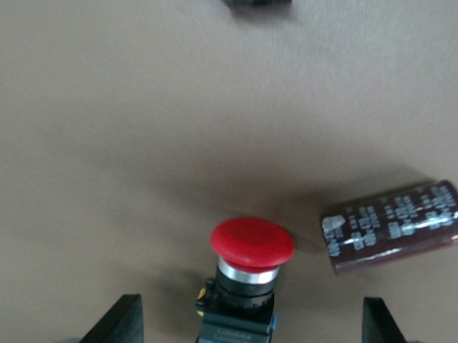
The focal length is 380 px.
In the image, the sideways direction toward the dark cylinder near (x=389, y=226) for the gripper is right.
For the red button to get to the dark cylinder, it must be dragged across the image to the right.
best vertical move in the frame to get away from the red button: down
